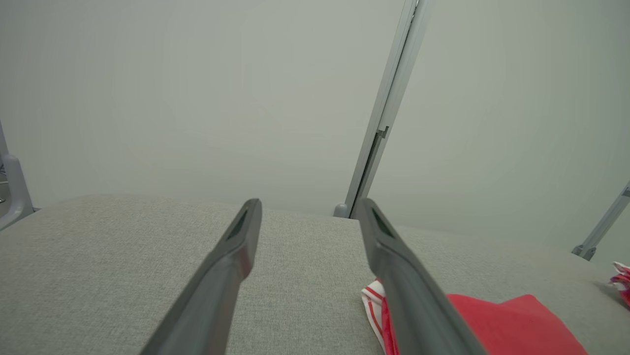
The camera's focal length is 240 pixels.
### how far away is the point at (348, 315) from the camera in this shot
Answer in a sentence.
The point at (348, 315) sits 23.6 centimeters from the camera.

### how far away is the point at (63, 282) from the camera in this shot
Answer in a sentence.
The point at (63, 282) sits 20.7 centimeters from the camera.

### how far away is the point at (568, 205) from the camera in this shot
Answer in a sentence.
The point at (568, 205) sits 84.6 centimeters from the camera.

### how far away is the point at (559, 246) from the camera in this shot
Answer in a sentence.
The point at (559, 246) sits 92.8 centimeters from the camera.

